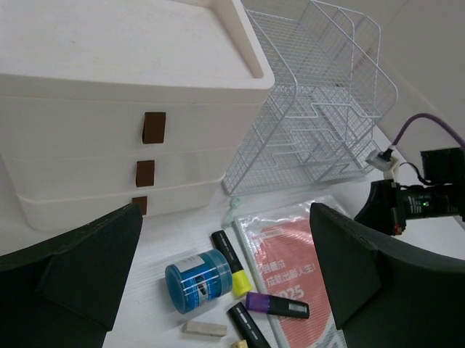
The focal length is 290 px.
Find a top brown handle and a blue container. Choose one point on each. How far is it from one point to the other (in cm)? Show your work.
Top brown handle: pixel (155, 119), depth ~ 27.6 cm
Blue container: pixel (200, 278), depth ~ 35.6 cm
Difference in the image plane ~ 18.6 cm
Depth difference = 35.6 - 27.6 = 8.0 cm
Total distance = sqrt(difference in the image plane**2 + depth difference**2) = sqrt(18.6**2 + 8.0**2) = 20.2 cm
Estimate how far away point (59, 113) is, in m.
0.24
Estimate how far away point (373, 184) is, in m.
0.53
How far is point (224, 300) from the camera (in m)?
0.41
